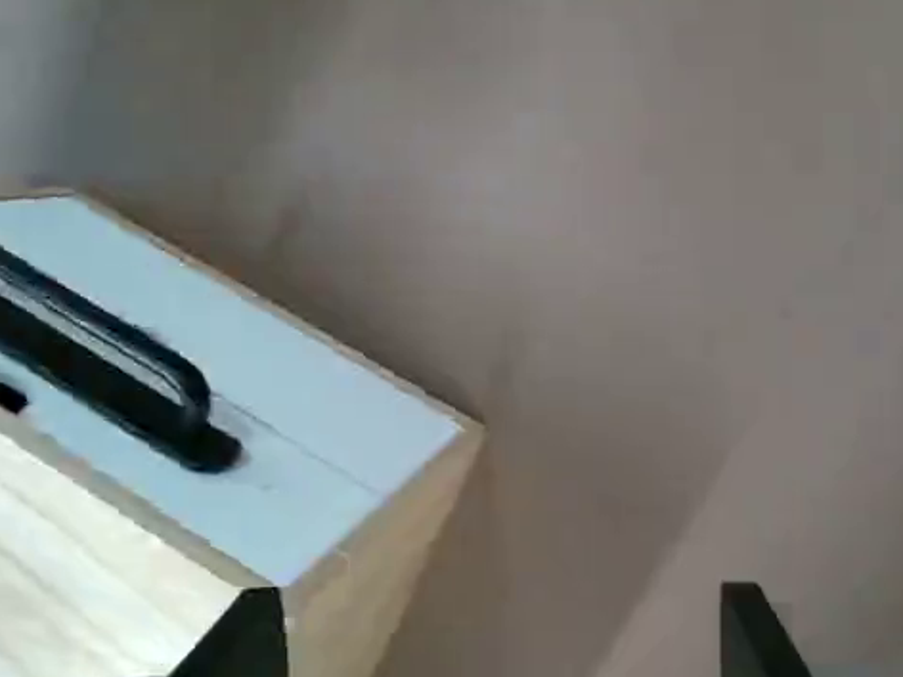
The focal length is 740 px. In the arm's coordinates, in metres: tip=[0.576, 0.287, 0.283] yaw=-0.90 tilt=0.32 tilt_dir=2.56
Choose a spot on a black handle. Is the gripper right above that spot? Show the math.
Black handle: pixel (175, 427)
Going straight down, the gripper lands at: (685, 325)
Error right in the picture ~ -0.201 m
Error up in the picture ~ -0.023 m
Picture right, in the arm's axes = (cos(yaw), sin(yaw)) = (cos(-0.90), sin(-0.90)) = (0.622, -0.783)
Picture up, in the arm's axes = (-sin(yaw), cos(yaw)) = (0.783, 0.622)
Move = error right * picture right + error up * picture up = -0.201 * (0.622, -0.783) + (-0.023) * (0.783, 0.622) = (-0.143, 0.143) m
Goal = tip + move = (0.576, 0.287) + (-0.143, 0.143) = (0.433, 0.430) m
Distance to move = sqrt((-0.143)**2 + 0.143**2) = 0.202 m
Lined up (within 0.02 m)? 0.202 >= 0.02, so no
